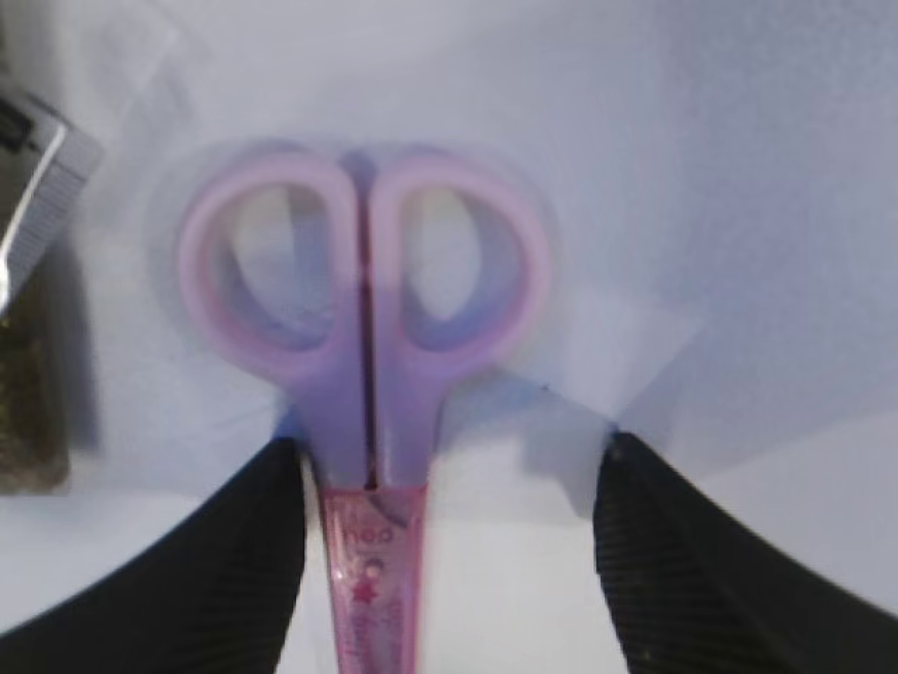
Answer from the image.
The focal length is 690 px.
> tool tip to the pink scissors, distance please
A: 3.0cm B: 1.4cm
B
